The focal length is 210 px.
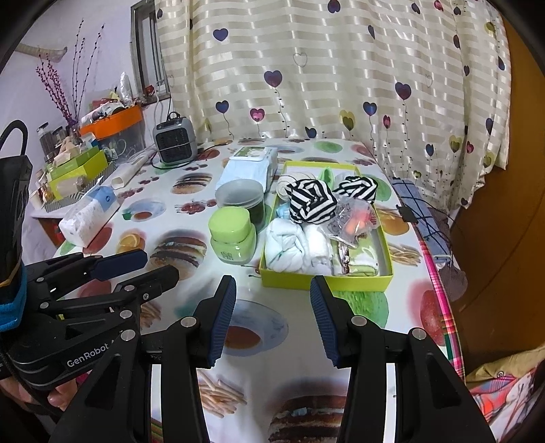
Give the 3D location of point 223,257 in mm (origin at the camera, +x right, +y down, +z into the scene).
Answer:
(-60, 37, 260)

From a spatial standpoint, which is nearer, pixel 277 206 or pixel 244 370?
pixel 244 370

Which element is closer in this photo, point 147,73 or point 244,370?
point 244,370

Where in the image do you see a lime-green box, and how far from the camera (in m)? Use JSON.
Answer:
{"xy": [359, 283], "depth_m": 0.210}

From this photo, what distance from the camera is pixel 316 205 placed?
22.8cm

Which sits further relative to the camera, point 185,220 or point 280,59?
point 280,59

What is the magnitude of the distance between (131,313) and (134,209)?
396mm

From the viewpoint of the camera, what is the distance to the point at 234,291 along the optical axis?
4.53 inches

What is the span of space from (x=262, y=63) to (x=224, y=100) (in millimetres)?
183

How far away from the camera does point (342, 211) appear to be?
23.6cm

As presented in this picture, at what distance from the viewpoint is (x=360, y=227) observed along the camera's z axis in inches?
8.68

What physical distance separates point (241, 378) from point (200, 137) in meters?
0.774

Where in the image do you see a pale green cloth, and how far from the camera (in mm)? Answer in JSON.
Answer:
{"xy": [361, 261], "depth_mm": 217}

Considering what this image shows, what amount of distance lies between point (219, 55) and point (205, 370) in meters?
0.786

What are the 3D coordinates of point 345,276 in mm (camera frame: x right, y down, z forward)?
(83, 53, 221)

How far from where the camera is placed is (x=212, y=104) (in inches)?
24.23

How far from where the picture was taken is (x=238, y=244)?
24.3 cm

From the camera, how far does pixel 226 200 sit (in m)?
0.280

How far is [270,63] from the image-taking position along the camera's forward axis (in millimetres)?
532
